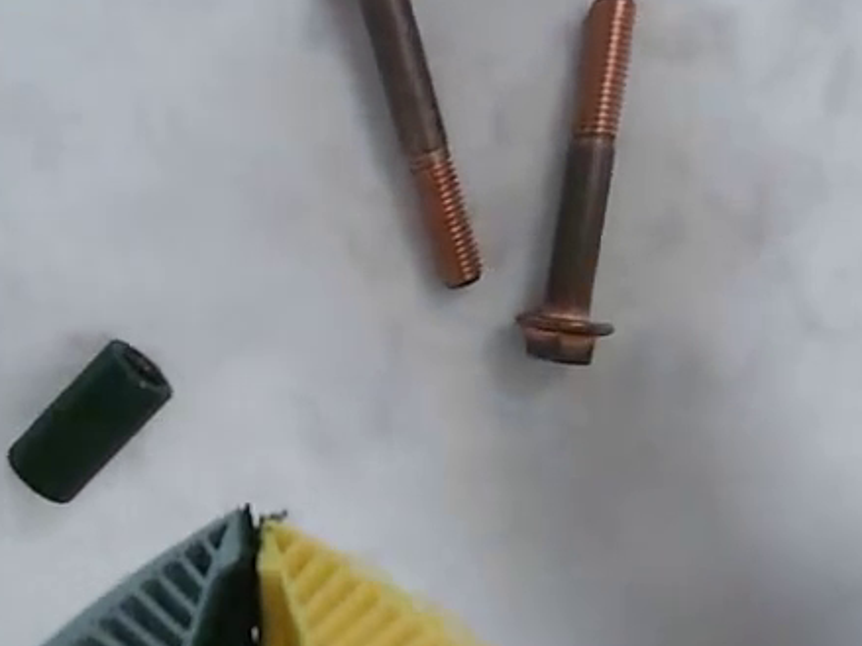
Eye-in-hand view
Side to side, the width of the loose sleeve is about 1.8 centimeters.
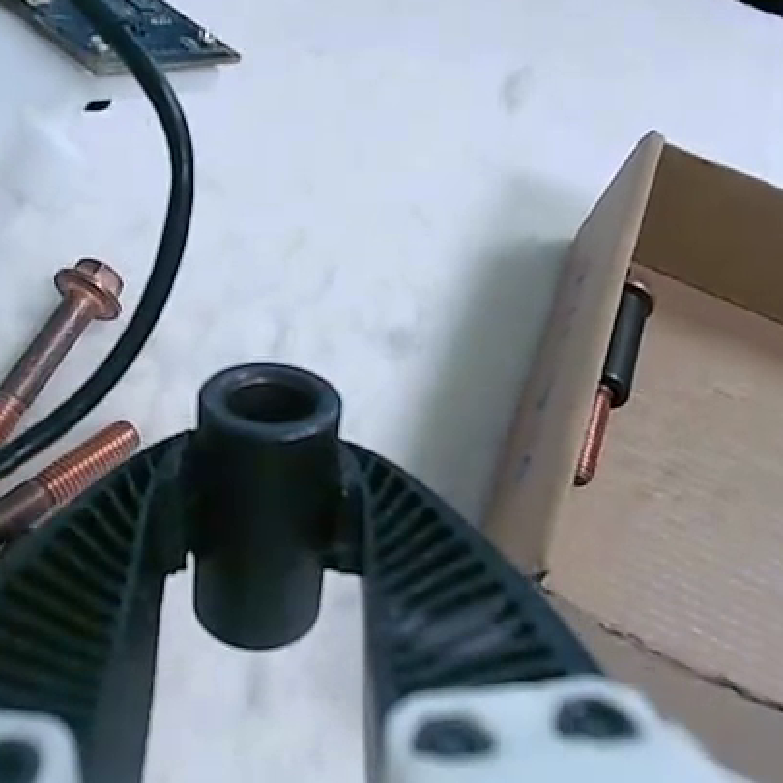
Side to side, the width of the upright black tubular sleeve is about 2.2 centimeters.
